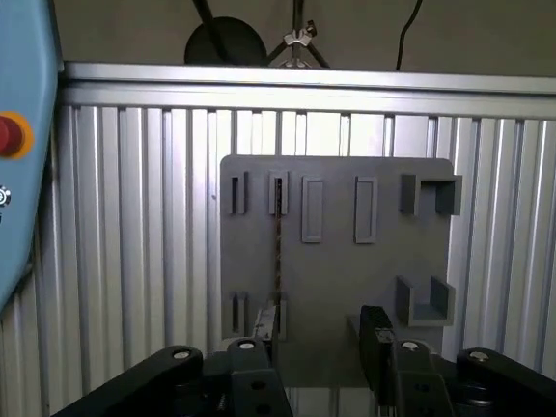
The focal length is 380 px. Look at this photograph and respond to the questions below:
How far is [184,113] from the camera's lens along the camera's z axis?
0.341 meters

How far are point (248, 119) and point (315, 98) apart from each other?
6.2cm

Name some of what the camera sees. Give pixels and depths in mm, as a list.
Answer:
- slatted table (125, 223): 352 mm
- single grey plate (367, 272): 343 mm

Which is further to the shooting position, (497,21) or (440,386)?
(497,21)

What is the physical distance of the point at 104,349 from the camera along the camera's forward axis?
1.184 ft

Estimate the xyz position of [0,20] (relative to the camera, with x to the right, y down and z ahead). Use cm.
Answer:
(-20.9, -14.2, 29.6)

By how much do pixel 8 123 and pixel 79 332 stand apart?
0.193 meters

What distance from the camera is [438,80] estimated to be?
1.101ft

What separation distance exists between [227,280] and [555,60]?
4.143ft

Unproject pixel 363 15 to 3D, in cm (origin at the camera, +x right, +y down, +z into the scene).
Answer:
(24.4, -55.0, 108.7)

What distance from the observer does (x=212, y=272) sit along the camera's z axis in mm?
353

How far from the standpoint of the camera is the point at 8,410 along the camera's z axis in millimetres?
368

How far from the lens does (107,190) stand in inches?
13.66

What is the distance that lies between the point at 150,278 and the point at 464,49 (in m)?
1.127

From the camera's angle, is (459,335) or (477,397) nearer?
(477,397)

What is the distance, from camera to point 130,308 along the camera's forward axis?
14.05 inches

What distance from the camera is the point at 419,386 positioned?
0.272ft
